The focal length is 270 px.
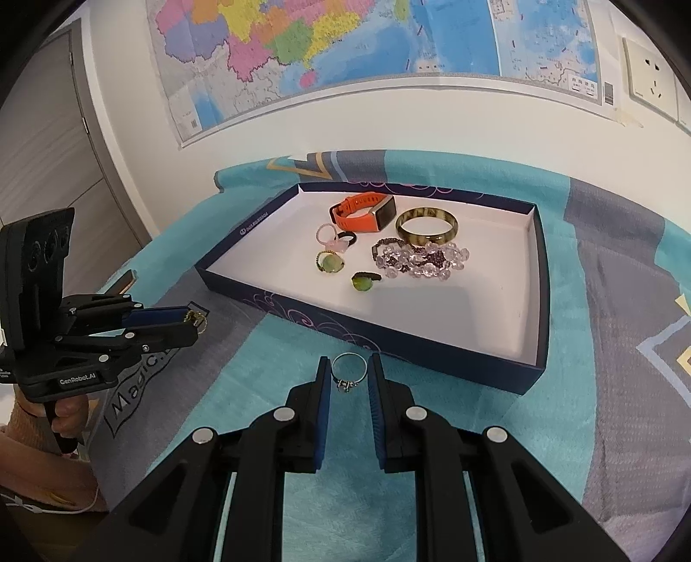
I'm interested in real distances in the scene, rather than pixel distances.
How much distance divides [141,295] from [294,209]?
0.803 ft

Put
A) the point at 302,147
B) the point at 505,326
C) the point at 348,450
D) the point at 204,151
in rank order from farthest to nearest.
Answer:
1. the point at 204,151
2. the point at 302,147
3. the point at 505,326
4. the point at 348,450

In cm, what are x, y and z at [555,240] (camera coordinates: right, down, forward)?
(20.5, -5.8, 19.8)

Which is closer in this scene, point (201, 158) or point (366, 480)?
point (366, 480)

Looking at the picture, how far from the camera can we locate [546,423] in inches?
4.13

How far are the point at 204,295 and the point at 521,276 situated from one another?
30.0 centimetres

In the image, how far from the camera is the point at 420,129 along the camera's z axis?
0.292 metres

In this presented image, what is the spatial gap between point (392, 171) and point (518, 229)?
19.1 cm

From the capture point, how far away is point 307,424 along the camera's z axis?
77 millimetres

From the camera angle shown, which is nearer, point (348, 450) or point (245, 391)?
point (348, 450)

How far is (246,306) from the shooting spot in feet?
0.731

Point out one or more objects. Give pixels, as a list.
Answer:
- orange watch band (362, 212)
- silver ring (349, 372)
- beaded bracelet (421, 259)
- mottled bangle (427, 225)
- pink ring (330, 238)
- map (345, 56)

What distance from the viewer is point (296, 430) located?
75mm

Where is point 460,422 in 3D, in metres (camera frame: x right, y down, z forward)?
(0.061, 0.067, 0.123)

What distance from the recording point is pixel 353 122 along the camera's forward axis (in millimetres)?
330

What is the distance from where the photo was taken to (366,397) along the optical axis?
147 millimetres

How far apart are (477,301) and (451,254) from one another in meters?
0.047

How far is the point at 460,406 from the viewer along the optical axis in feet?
0.424
